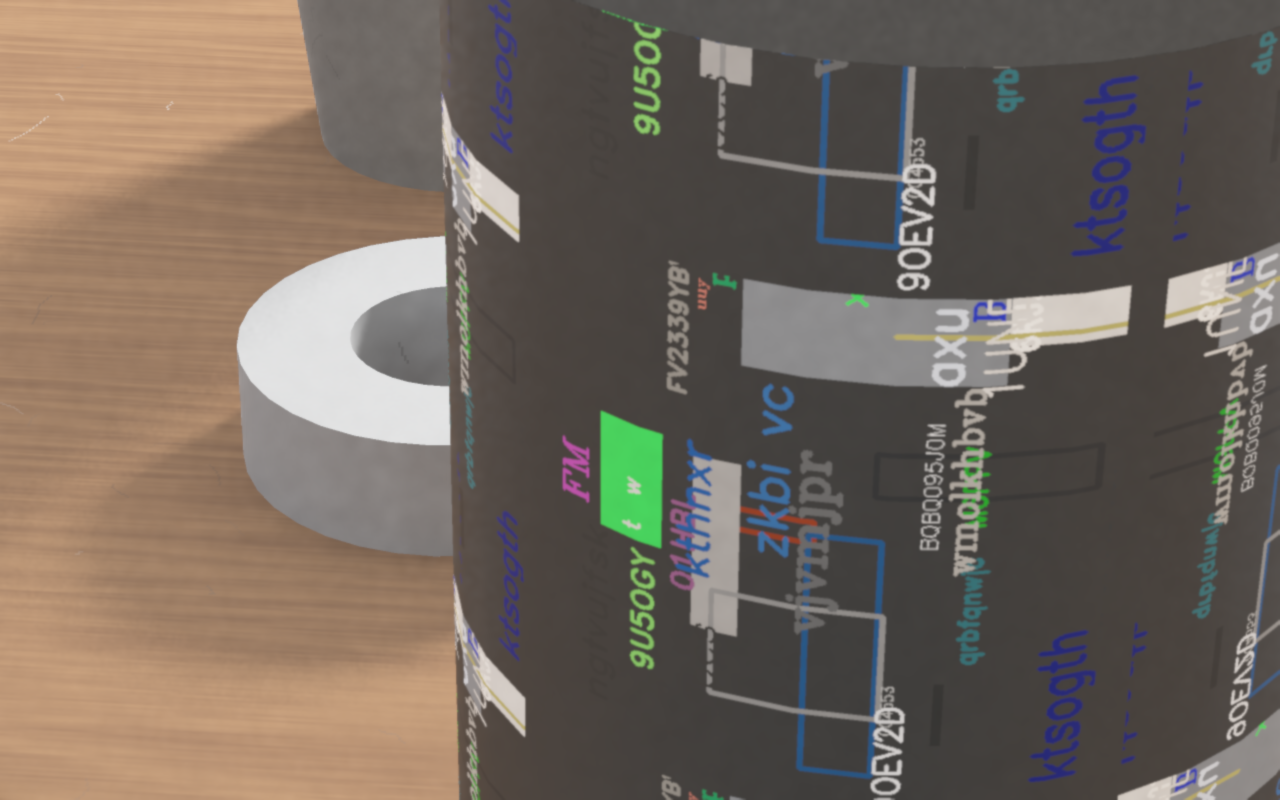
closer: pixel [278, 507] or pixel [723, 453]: Pixel [723, 453]
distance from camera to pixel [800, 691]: 11 in
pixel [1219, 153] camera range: 11 in
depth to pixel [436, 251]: 21 in
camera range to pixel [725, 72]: 10 in
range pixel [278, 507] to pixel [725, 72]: 10 in
